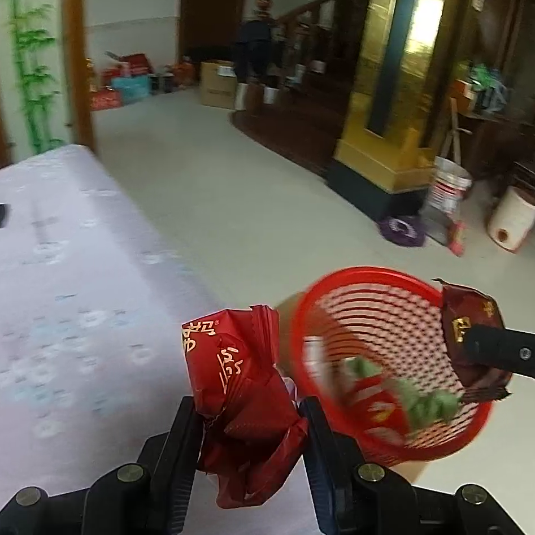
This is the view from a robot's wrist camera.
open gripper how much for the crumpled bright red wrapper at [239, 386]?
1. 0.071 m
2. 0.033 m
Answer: 2.
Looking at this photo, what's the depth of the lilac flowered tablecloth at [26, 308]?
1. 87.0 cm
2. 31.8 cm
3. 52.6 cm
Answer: 2.
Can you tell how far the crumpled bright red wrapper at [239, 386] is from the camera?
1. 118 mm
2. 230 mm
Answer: 1.
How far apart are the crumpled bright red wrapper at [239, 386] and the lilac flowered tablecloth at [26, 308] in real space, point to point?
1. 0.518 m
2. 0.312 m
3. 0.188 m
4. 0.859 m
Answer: 2.
